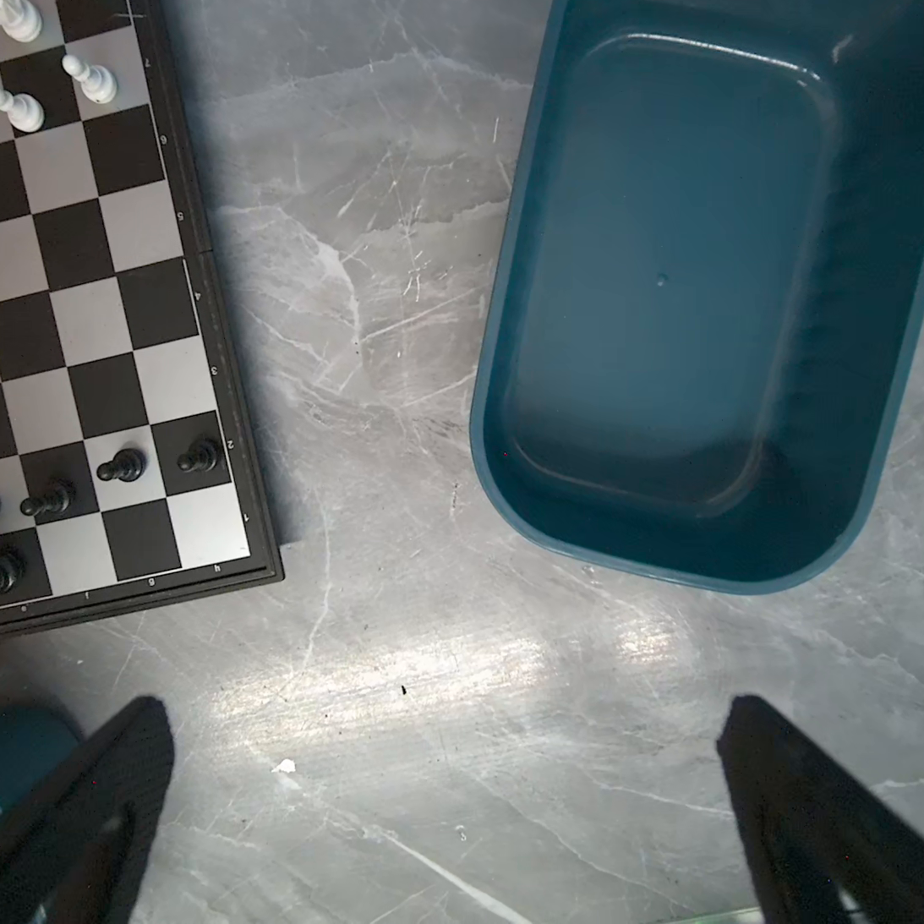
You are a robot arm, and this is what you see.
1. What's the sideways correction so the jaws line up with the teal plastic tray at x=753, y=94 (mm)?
Right by 156 mm
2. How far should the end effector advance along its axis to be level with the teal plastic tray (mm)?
250 mm
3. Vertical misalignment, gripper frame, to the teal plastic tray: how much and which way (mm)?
Up by 88 mm
